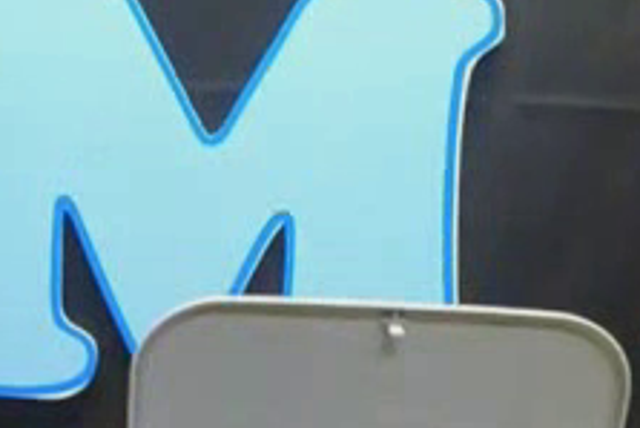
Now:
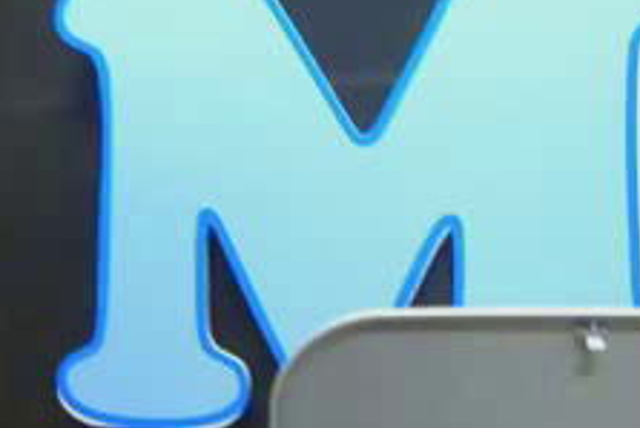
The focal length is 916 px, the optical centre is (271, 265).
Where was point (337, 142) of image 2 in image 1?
[186, 141]
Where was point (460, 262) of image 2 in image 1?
[290, 255]
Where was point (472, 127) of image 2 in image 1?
[308, 134]
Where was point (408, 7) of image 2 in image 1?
[260, 21]
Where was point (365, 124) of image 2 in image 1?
[213, 126]
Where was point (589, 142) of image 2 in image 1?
[411, 153]
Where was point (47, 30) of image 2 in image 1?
out of view
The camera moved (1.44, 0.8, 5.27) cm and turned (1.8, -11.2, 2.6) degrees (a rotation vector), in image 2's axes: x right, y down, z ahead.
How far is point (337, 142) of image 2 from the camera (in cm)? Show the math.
Same point in image 1: (186, 141)
Lens distortion: too large to triangulate
Depth by eye ≈ 46.7 cm
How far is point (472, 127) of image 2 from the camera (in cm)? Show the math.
Same point in image 1: (308, 134)
Lens distortion: too large to triangulate
Depth by eye ≈ 45.5 cm
